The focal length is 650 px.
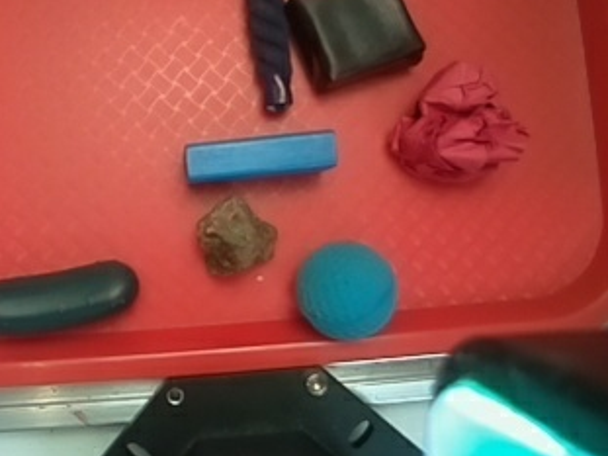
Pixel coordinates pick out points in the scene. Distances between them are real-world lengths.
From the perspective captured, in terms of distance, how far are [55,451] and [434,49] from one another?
0.249 m

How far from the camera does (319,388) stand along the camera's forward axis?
278mm

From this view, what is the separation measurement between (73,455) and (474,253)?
0.661 feet

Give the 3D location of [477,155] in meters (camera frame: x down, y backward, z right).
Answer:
(-0.030, -0.279, 0.072)

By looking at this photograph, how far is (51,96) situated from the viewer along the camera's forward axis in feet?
0.895

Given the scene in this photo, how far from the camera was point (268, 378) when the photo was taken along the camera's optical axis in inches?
10.81

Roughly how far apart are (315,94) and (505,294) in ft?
0.408

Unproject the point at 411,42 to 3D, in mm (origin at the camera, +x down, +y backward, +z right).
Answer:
(-79, -281, 46)

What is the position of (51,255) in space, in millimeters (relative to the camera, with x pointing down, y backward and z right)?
(12, -272, -110)

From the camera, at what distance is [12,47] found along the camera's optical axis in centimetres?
26.9

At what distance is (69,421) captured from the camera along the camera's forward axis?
27.6 centimetres

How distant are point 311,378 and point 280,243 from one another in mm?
59

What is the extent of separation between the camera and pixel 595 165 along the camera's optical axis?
1.035 ft

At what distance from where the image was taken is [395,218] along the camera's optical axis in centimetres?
30.0

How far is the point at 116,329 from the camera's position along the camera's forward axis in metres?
0.276

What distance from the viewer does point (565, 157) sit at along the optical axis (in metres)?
0.313

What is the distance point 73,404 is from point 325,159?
15.4 centimetres

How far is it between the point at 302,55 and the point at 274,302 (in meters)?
0.110
